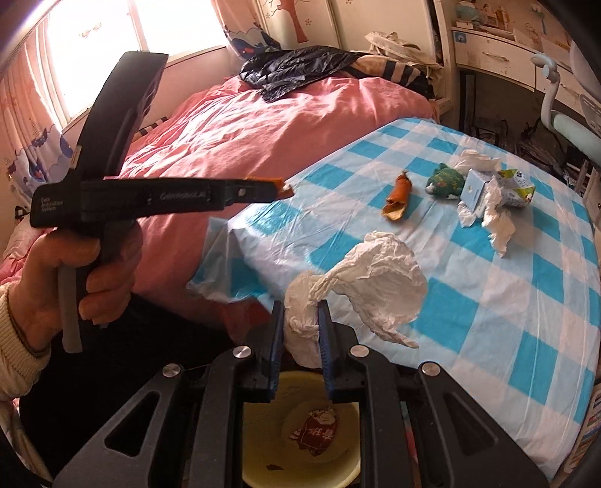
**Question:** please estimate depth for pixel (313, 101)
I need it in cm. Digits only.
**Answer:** 49.2

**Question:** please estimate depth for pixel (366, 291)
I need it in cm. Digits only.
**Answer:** 11.3

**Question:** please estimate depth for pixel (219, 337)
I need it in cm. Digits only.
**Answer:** 35.5

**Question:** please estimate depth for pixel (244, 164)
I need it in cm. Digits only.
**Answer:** 35.0

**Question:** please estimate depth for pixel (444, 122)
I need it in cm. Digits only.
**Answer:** 81.8

